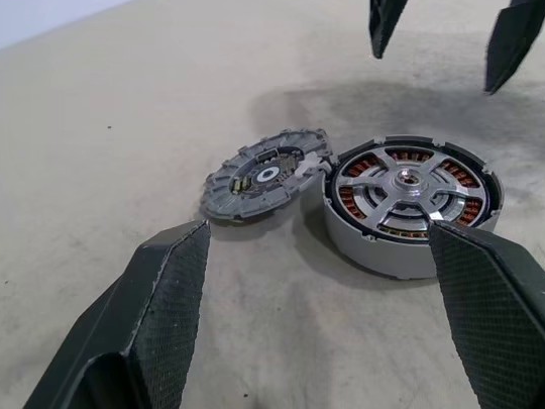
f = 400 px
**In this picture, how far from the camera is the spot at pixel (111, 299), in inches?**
2.7 inches

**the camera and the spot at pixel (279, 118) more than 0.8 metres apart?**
nope

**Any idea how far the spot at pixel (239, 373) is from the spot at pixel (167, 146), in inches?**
7.7 inches

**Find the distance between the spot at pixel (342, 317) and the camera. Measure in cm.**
18.3 centimetres

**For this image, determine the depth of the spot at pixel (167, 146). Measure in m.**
0.312 metres

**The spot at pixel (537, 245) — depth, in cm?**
19.9 centimetres

